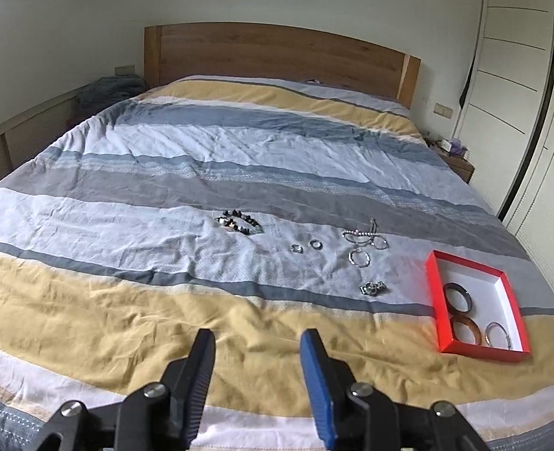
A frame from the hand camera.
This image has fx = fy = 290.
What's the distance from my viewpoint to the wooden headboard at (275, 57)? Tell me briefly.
It's roughly 1629 millimetres from the lens.
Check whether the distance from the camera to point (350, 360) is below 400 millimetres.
yep
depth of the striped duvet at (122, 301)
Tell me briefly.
The camera is 346 millimetres from the striped duvet at (122, 301).
